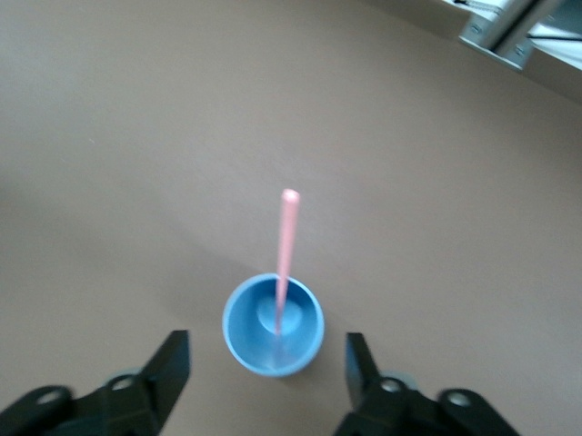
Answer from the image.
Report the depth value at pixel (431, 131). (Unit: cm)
Approx. 41.1 cm.
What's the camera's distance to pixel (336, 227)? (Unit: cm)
Approx. 39.5 cm.
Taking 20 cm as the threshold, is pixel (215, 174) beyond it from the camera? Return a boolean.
True
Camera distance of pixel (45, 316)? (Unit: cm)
Approx. 38.2 cm.
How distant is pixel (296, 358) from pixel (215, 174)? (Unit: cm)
Approx. 22.4 cm.
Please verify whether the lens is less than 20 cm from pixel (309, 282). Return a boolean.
False
